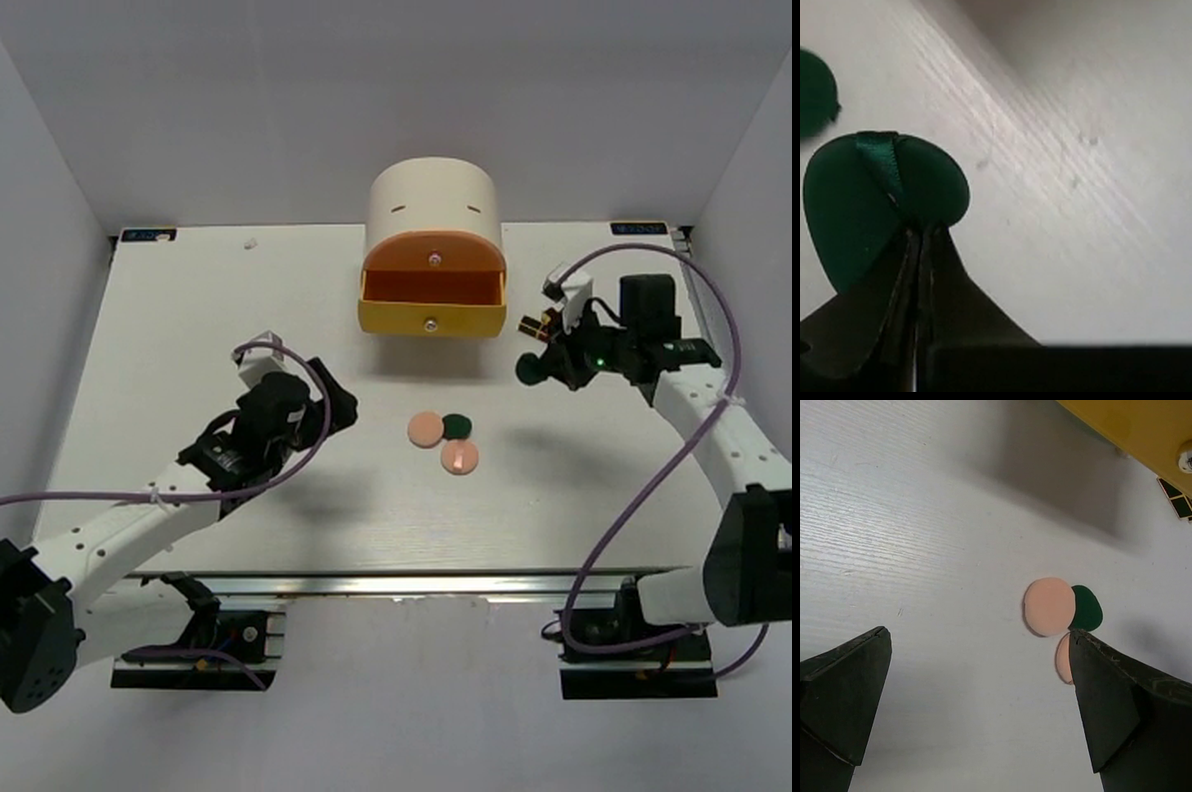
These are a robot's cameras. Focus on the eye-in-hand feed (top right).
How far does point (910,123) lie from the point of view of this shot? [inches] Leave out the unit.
12.0

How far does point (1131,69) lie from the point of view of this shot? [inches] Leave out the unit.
12.1

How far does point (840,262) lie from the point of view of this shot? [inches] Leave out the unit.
6.4

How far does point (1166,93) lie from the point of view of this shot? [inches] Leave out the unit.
12.1

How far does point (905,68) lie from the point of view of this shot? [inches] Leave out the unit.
12.0

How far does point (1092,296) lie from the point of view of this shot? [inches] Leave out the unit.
12.0

